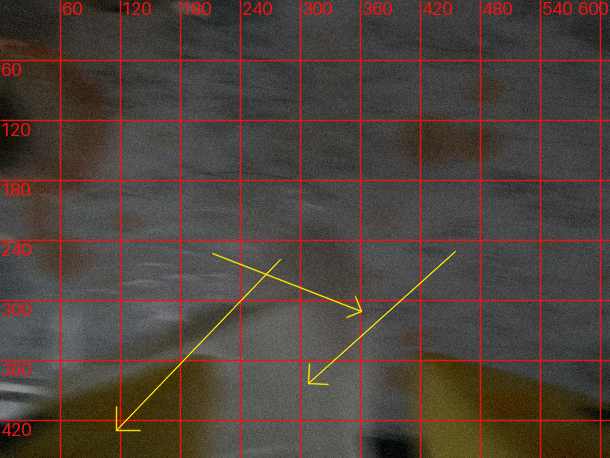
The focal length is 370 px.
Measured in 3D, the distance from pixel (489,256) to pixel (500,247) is 0.01 meters.
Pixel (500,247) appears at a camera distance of 0.30 meters.
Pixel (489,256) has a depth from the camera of 0.30 meters.
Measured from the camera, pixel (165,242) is 0.29 meters away.
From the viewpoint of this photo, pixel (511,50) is 0.27 meters away.
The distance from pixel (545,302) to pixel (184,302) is 0.30 meters.
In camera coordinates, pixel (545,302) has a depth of 0.31 meters.
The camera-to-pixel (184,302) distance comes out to 0.30 meters.
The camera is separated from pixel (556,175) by 0.29 meters.
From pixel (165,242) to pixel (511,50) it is 0.29 meters.
